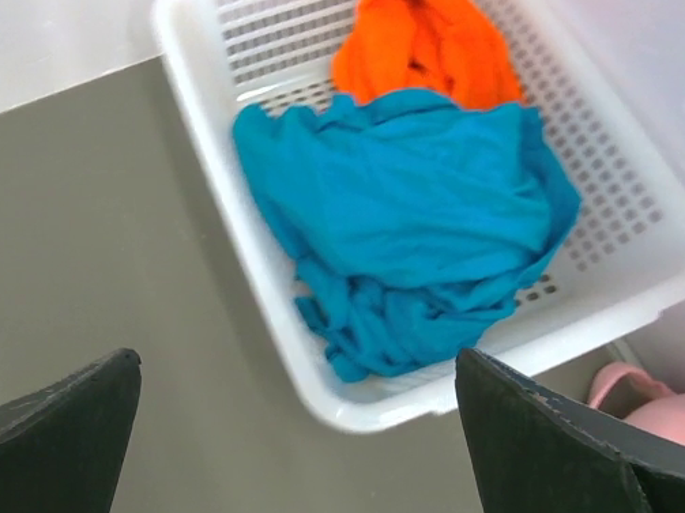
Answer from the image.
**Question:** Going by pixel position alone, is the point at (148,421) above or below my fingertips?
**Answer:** below

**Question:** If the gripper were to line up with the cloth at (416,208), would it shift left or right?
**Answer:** right

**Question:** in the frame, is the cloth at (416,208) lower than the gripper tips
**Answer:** no

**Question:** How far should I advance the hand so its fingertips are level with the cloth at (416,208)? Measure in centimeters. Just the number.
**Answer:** 16.2

